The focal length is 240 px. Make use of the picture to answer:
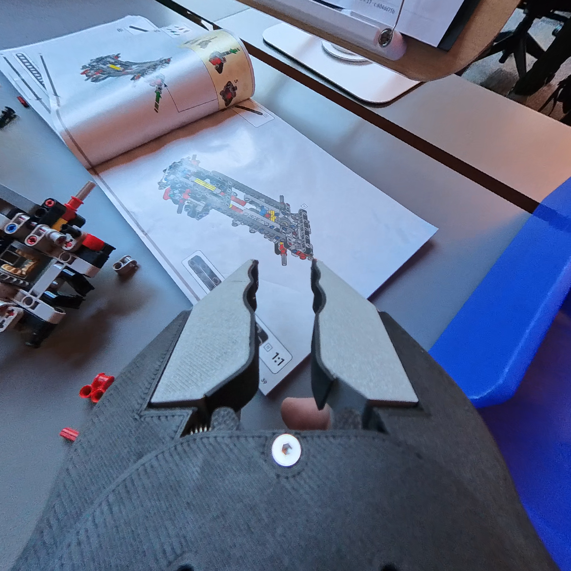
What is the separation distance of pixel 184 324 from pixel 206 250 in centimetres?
11.8

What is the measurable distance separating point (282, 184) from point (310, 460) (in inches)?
8.74

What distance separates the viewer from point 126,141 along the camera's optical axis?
0.741 feet

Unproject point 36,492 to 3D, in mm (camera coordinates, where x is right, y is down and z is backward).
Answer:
(-135, 113, -130)

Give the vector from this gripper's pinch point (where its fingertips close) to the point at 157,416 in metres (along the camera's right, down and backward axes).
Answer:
(-0.031, 0.047, 0.093)

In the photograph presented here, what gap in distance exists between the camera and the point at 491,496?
0.047 metres

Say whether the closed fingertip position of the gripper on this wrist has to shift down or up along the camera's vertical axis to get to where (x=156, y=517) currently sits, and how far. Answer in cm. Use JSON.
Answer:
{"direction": "down", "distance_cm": 5.4}

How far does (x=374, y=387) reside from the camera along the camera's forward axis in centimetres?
6.7

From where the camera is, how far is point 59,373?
0.155 meters

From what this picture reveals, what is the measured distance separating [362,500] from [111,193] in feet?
0.887

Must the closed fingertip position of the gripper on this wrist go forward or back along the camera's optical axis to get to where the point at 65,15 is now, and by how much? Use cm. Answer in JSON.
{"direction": "forward", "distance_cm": 19.5}

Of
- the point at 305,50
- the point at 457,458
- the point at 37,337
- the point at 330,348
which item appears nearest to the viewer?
the point at 457,458

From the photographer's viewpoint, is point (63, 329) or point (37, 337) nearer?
point (37, 337)

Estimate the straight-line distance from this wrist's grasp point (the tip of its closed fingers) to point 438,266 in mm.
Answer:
137

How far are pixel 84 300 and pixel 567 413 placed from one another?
33.1cm

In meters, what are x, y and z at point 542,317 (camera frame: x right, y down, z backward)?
(0.082, 0.010, -0.077)

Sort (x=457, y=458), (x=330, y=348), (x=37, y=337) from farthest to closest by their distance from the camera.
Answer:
1. (x=37, y=337)
2. (x=330, y=348)
3. (x=457, y=458)

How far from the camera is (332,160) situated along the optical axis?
0.243m

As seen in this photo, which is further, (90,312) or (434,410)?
(90,312)

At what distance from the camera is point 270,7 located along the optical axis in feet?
0.828

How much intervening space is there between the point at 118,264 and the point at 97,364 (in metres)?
0.073

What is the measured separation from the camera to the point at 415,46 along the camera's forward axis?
21.3 centimetres

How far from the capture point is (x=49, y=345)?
0.162 metres

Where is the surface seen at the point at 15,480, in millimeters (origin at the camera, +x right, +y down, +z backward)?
(-149, 107, -132)

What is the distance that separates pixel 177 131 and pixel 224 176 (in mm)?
82

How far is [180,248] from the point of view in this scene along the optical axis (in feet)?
0.636

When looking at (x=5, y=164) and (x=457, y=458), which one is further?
(x=5, y=164)
